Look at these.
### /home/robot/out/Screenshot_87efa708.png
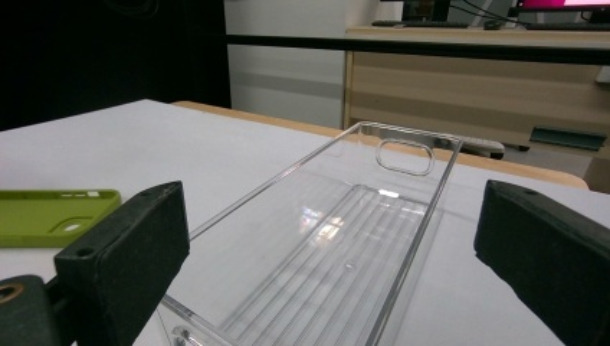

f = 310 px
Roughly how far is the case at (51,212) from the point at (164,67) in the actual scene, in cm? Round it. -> 143 centimetres
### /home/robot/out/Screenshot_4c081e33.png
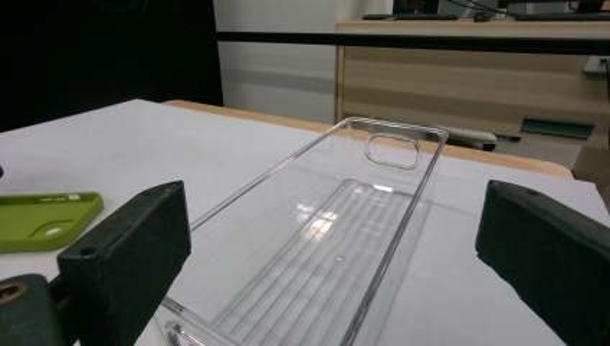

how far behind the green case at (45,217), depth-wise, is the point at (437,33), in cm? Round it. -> 90 centimetres
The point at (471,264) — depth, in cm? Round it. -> 23 centimetres
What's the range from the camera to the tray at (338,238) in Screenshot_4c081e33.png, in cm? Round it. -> 26 centimetres
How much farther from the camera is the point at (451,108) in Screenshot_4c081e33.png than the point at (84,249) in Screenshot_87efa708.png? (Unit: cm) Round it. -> 128 centimetres
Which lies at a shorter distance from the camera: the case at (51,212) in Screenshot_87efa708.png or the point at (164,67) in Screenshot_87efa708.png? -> the case at (51,212) in Screenshot_87efa708.png
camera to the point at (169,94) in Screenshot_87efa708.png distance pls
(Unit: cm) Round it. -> 158 centimetres
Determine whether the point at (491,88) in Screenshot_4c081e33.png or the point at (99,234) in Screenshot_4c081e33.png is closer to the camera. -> the point at (99,234) in Screenshot_4c081e33.png
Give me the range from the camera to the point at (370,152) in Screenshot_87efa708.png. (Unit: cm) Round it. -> 32 centimetres
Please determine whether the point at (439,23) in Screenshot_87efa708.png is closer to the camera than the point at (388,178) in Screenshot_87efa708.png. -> no
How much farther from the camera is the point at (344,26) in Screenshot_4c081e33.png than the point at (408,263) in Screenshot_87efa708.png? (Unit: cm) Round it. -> 125 centimetres
